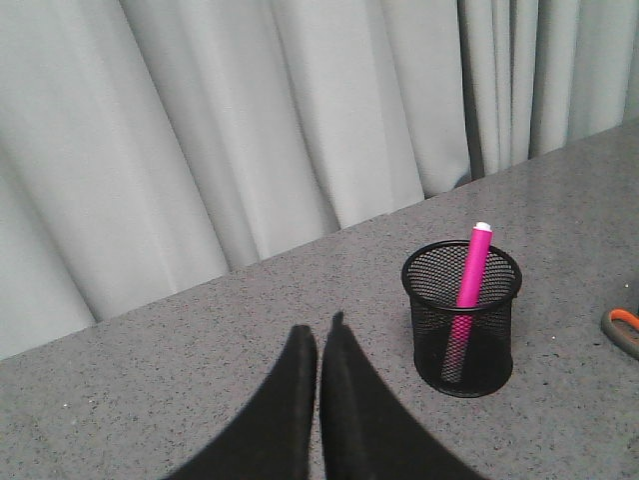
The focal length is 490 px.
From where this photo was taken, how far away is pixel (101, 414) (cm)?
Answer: 44.5 centimeters
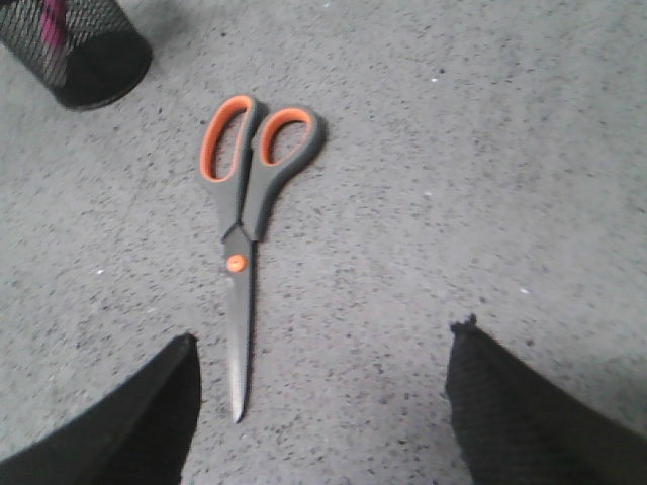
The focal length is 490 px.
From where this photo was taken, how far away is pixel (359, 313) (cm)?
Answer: 24.7 centimeters
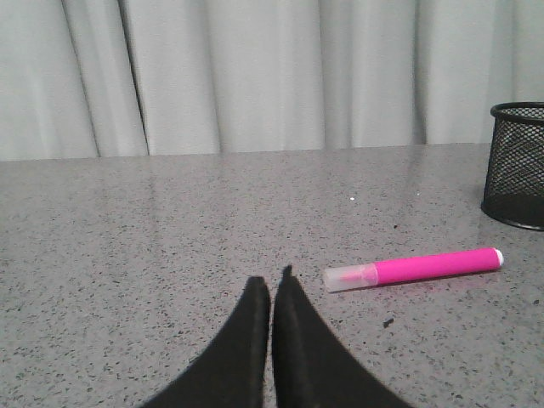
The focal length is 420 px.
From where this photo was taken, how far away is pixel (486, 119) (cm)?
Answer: 62.4 centimeters
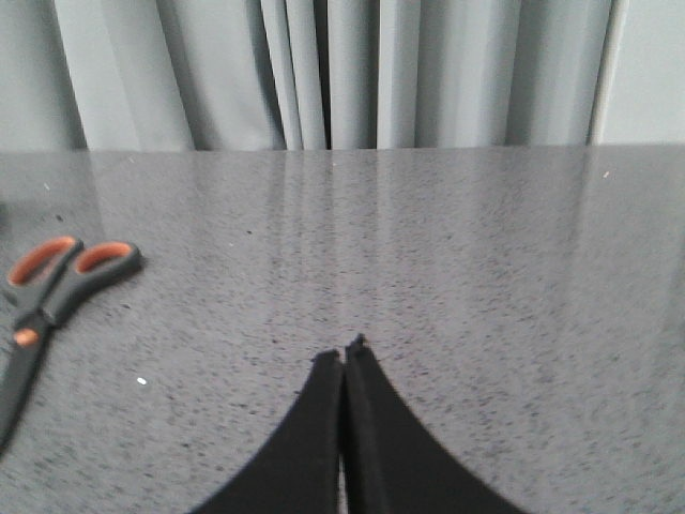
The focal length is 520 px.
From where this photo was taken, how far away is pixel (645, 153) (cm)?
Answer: 59.6 centimeters
